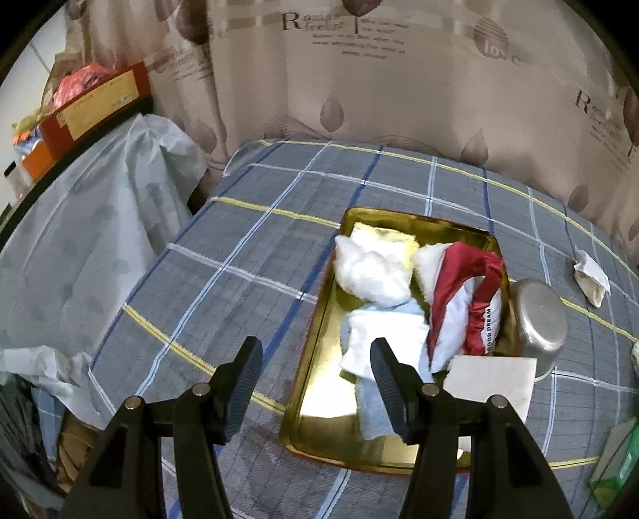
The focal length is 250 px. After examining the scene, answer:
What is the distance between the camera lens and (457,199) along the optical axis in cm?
32.4

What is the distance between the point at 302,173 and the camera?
0.384 meters

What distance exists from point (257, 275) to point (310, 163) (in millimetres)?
247

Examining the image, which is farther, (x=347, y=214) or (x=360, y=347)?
(x=347, y=214)

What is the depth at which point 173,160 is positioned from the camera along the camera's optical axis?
0.606 m

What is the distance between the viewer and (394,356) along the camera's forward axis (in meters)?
0.098

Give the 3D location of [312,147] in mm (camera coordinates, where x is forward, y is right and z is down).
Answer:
(439, -4, -252)

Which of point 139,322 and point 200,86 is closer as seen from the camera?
point 139,322

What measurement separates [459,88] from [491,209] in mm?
212

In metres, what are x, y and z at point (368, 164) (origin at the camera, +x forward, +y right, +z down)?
(0.387, 0.092, -0.191)

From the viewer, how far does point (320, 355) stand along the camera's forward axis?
0.678 feet

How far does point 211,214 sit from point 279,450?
12.66 inches

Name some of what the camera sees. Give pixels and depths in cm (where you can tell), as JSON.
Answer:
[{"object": "pale blue cloth", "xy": [376, 411], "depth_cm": 14.9}, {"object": "shiny gold tray", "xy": [316, 359]}, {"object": "folded white cloth", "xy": [360, 339], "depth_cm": 17.1}, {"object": "fluffy white cloth", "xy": [372, 268], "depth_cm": 19.3}, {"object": "white paper", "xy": [491, 379], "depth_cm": 12.3}, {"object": "metal bowl", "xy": [539, 319]}]

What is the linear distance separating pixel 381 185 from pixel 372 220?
0.422 feet

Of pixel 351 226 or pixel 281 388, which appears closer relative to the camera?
pixel 281 388

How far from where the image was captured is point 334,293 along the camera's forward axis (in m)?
0.238

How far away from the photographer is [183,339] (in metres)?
0.223

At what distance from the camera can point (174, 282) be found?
0.267 m
